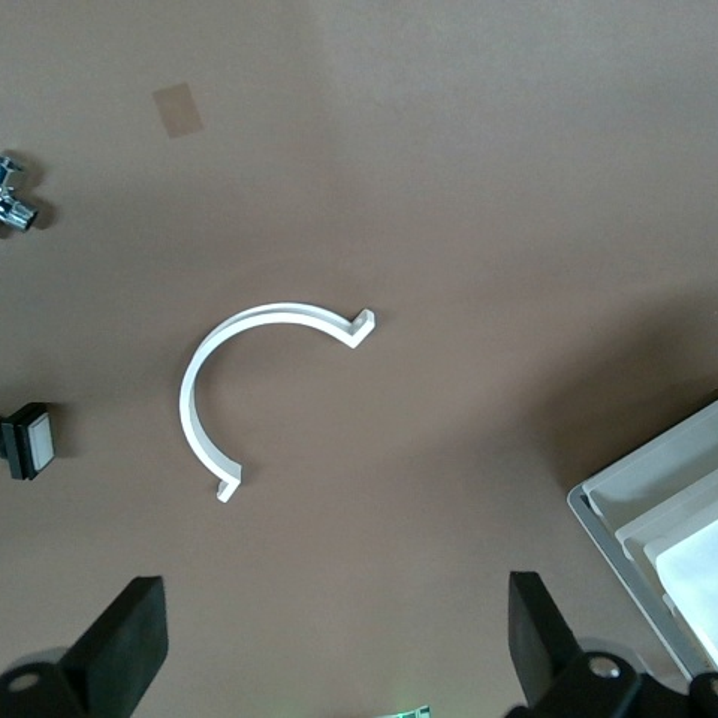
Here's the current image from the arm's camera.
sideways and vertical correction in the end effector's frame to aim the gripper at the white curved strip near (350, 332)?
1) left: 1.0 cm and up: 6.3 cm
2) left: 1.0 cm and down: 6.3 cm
1)
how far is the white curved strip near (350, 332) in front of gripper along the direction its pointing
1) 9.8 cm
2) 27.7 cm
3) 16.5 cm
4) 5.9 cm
2)
